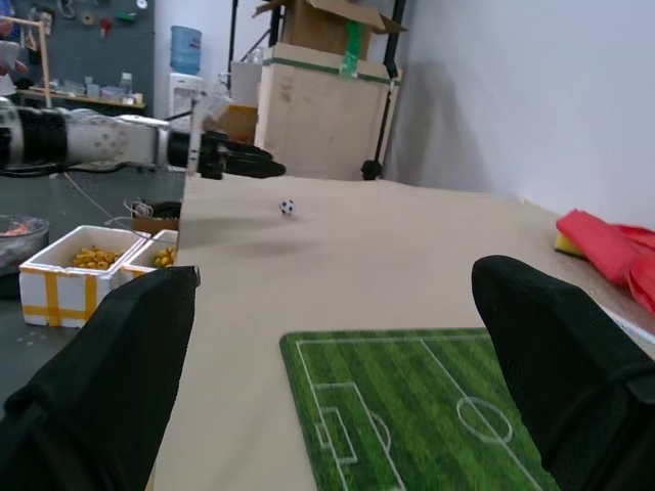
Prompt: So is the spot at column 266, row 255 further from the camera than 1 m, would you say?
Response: No.

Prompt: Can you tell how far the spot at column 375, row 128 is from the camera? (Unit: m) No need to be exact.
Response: 1.27 m.

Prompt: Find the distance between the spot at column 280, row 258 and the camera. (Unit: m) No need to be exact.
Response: 0.44 m.

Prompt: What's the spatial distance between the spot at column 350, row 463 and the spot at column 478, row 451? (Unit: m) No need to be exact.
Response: 0.08 m.

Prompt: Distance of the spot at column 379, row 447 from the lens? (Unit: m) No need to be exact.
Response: 0.22 m.

